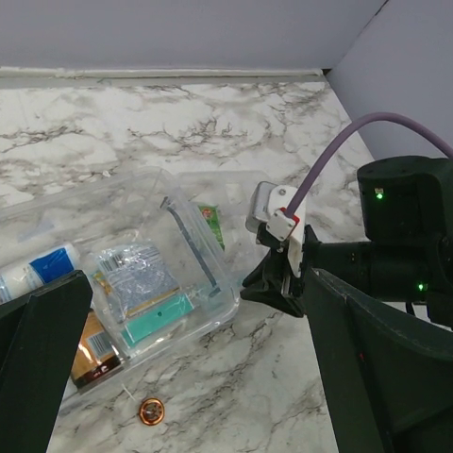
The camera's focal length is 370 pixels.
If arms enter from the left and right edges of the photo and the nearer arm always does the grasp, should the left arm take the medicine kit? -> yes
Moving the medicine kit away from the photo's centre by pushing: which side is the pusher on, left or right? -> right
